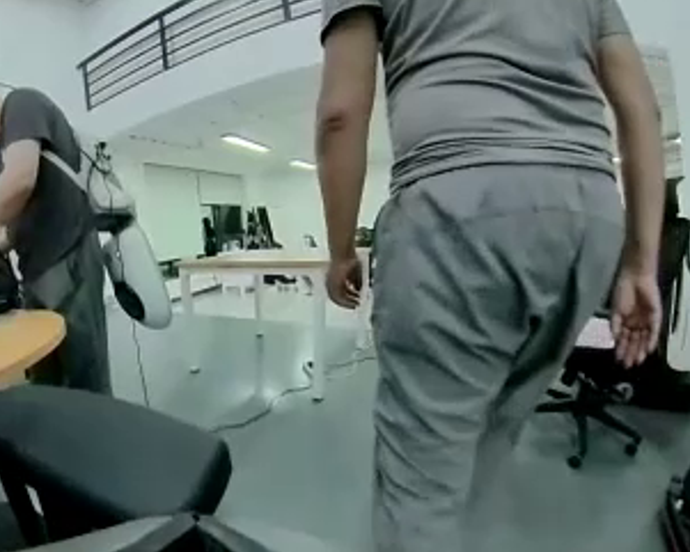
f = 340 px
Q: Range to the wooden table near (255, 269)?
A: 1.86 meters
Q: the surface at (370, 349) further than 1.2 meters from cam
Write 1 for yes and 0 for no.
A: 1
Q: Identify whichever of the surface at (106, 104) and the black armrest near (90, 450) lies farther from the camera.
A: the surface at (106, 104)
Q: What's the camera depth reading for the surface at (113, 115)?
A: 3.75 meters
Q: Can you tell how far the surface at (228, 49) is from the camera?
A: 3.25 meters
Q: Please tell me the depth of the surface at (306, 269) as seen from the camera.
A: 1.75 meters
